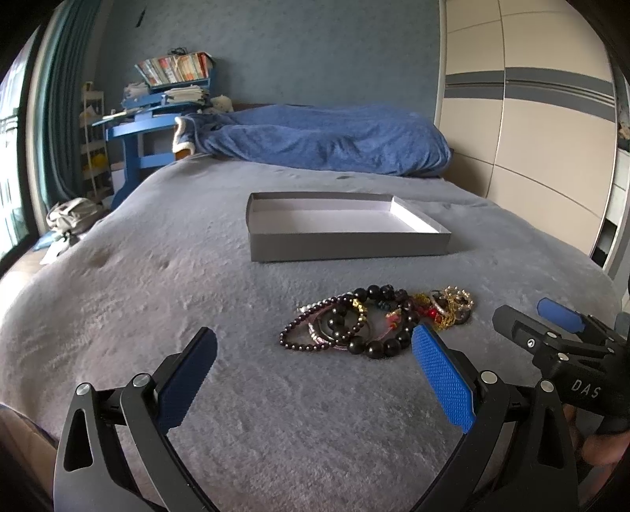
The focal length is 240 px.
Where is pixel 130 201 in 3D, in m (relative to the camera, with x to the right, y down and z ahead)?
(-0.439, -0.142, 0.444)

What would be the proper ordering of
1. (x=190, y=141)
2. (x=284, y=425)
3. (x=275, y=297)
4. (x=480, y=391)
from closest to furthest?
(x=480, y=391), (x=284, y=425), (x=275, y=297), (x=190, y=141)

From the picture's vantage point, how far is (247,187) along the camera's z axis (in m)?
0.598

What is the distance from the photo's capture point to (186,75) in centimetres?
116.5

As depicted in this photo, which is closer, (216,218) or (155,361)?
(155,361)

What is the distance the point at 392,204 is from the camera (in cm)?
48.0

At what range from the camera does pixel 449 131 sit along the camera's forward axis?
5.447 feet

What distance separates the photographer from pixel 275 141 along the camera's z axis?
1032mm

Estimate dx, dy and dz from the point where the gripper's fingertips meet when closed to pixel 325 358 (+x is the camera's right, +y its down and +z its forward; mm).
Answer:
(8, 38, 38)

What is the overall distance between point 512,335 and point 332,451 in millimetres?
127

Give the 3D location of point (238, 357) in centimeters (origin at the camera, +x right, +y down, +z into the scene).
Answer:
(-5.5, 7.1, 16.1)

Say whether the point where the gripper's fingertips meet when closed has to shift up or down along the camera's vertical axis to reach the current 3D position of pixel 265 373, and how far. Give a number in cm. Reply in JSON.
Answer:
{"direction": "down", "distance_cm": 4.3}

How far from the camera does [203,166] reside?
31.56 inches

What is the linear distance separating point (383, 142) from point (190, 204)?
3.207 feet

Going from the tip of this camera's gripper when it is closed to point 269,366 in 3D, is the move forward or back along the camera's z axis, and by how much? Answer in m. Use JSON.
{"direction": "forward", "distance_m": 0.027}

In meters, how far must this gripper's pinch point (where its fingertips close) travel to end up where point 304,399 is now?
0.054

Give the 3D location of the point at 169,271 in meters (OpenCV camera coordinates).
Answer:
(-0.170, 0.012, 0.247)

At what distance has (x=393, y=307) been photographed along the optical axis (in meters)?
0.221

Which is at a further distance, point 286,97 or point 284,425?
point 286,97

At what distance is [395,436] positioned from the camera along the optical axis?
110mm

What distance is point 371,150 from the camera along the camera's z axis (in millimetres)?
1078

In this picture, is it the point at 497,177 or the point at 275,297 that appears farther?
the point at 497,177

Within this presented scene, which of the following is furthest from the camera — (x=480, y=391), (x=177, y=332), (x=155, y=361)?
(x=177, y=332)

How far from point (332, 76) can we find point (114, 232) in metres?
1.924

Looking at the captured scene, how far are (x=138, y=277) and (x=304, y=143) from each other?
99.8 centimetres

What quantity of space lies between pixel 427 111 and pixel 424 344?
7.797ft

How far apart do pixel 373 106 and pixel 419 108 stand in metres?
0.896
